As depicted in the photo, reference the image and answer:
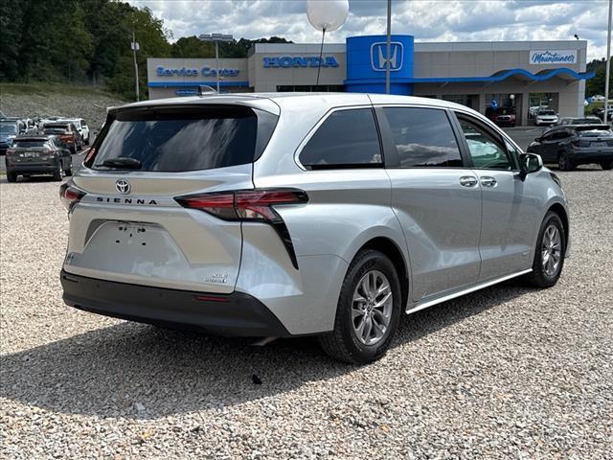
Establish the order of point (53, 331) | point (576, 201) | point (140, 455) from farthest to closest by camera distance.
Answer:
point (576, 201)
point (53, 331)
point (140, 455)

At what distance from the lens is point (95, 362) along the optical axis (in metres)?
4.91

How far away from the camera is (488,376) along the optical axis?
450 cm

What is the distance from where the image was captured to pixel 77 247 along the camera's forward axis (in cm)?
473

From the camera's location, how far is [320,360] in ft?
15.9

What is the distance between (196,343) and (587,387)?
2731 millimetres

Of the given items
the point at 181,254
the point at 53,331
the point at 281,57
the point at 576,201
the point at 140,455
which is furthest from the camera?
the point at 281,57

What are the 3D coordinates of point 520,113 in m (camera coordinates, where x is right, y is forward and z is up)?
(19.14, 62.72, 10.40)

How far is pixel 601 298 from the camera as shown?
6.46 meters

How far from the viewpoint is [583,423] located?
3.81 meters

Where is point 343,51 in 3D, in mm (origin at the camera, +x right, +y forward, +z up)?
(3021, 57469, 14633)

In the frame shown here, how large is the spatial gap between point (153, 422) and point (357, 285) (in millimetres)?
1529

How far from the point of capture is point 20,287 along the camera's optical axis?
729 centimetres

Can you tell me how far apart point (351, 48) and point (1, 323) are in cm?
5255

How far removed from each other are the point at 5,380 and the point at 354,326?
2.32 metres

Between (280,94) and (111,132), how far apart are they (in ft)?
3.95

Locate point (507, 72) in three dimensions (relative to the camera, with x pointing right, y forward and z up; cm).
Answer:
(1649, 5766, 1295)

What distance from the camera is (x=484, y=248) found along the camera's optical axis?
19.2 feet

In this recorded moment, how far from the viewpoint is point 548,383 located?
436 centimetres

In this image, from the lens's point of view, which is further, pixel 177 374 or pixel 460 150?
pixel 460 150

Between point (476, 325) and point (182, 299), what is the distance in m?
2.61

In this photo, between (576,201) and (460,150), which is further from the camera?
(576,201)

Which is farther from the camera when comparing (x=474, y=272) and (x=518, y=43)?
(x=518, y=43)
